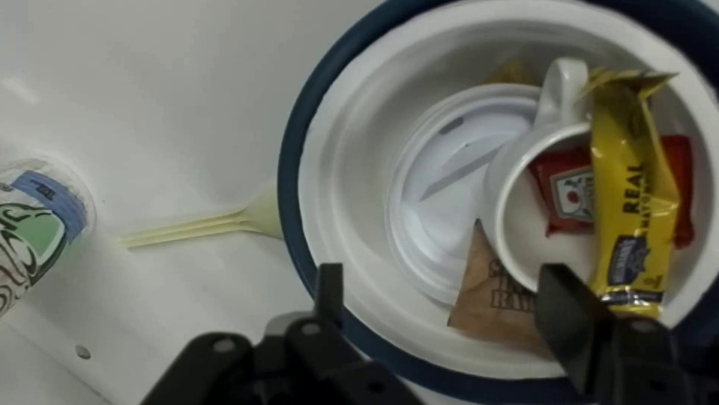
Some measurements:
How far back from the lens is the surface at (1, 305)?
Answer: 269 mm from the camera.
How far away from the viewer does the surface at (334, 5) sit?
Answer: 243 mm, roughly.
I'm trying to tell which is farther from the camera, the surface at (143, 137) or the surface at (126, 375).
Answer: Looks like the surface at (126, 375).
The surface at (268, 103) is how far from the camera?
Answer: 272 mm or so.
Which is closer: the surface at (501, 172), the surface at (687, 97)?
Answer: Going with the surface at (687, 97).
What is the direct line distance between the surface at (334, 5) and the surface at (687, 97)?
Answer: About 142 mm, straight-line.
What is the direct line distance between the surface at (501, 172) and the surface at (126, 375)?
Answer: About 336 mm apart.
